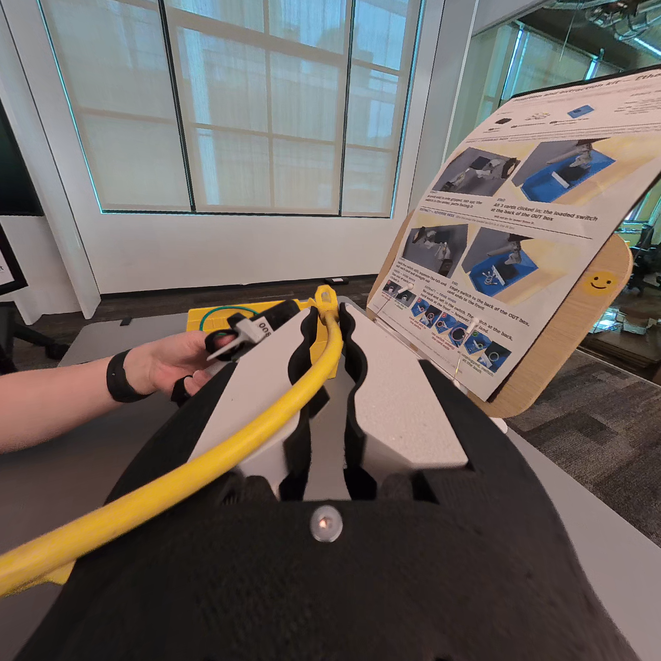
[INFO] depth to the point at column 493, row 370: 0.3 metres.
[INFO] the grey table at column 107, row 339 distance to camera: 0.7 metres.
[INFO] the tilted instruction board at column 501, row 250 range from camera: 0.4 metres.
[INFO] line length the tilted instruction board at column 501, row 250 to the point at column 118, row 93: 3.0 metres.
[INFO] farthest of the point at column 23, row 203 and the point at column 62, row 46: The point at column 62, row 46.
